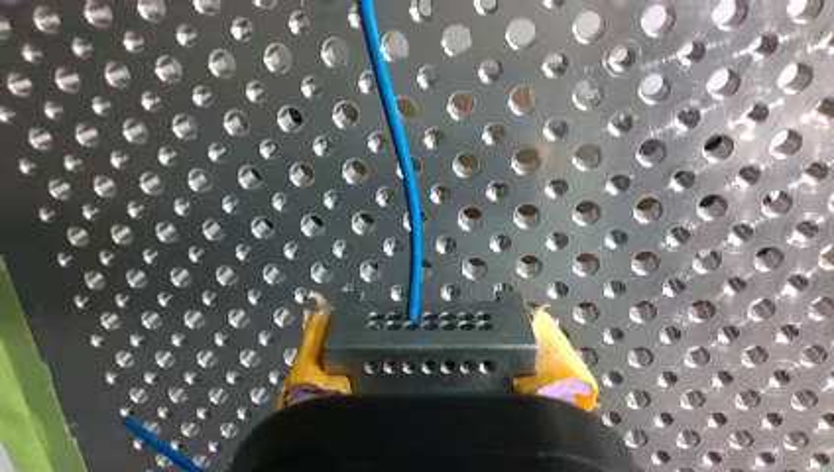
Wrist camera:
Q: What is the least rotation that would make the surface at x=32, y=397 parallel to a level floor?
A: ~0 degrees
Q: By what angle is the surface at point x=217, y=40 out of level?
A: ~0 degrees
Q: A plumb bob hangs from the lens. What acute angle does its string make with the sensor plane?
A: ~64 degrees
